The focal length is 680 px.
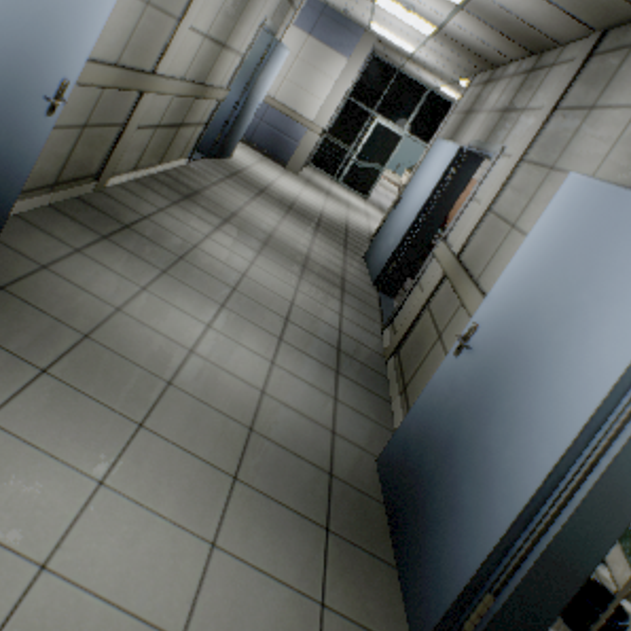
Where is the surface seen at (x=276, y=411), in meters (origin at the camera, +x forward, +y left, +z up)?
(4.07, 0.23, -0.55)

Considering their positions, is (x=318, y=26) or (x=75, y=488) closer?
(x=75, y=488)

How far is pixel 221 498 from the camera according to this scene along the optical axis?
3.06m

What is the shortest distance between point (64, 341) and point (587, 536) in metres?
2.52

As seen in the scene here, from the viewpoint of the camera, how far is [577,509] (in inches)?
97.3

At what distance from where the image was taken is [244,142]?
14093mm

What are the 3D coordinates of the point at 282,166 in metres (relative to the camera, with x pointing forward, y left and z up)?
(14.19, 0.69, 3.23)

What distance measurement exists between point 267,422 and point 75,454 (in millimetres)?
1315

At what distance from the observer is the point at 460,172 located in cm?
798

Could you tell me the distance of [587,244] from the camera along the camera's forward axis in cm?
307

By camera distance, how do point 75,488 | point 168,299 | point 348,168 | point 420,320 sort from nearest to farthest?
point 75,488, point 168,299, point 420,320, point 348,168

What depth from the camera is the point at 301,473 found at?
3.62 metres

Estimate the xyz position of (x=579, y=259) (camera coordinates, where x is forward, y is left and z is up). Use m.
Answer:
(3.07, -1.21, 0.27)

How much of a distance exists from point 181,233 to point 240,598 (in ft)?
13.2

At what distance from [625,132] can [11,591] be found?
367 cm

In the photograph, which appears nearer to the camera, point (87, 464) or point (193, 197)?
point (87, 464)

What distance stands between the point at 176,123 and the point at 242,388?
4.22m

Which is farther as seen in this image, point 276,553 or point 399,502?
point 399,502

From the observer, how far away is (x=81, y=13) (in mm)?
3236

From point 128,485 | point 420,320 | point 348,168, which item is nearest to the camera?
point 128,485

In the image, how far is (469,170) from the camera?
26.1ft

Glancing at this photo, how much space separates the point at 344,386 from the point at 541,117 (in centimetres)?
280

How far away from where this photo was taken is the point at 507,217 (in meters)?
5.07
